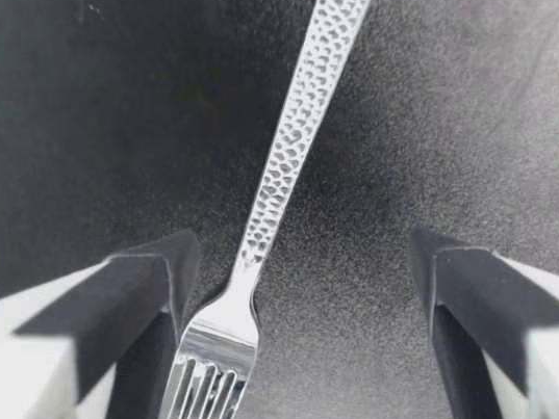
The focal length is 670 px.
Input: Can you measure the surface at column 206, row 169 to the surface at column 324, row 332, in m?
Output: 0.065 m.
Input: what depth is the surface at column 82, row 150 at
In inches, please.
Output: 8.2 in.
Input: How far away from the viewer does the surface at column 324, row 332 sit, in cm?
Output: 21.8 cm.
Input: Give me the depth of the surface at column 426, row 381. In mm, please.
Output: 220 mm.
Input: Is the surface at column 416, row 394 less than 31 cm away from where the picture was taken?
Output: Yes.
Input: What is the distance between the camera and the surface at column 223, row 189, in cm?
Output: 20.8 cm.
